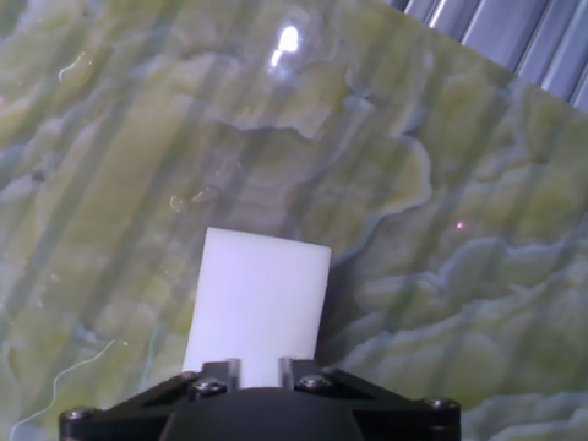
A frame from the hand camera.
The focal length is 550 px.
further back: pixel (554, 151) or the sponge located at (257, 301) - pixel (554, 151)
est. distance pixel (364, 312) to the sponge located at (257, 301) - 2.7 inches
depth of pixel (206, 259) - 11.2 inches
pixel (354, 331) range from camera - 12.5 inches
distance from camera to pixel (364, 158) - 12.6 inches
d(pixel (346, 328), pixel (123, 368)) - 5.0 inches
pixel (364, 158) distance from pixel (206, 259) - 4.3 inches
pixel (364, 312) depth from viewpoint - 12.5 inches
